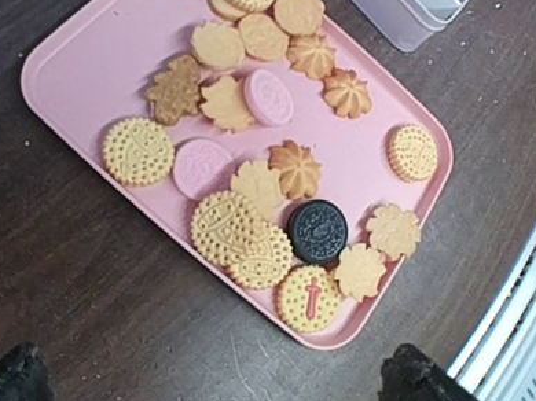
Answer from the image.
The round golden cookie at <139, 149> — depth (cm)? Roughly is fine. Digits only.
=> 30
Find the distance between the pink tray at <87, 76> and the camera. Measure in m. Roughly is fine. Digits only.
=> 0.32
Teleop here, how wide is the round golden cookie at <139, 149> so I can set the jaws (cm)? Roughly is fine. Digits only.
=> 5
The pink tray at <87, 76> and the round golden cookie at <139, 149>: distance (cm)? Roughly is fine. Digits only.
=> 7
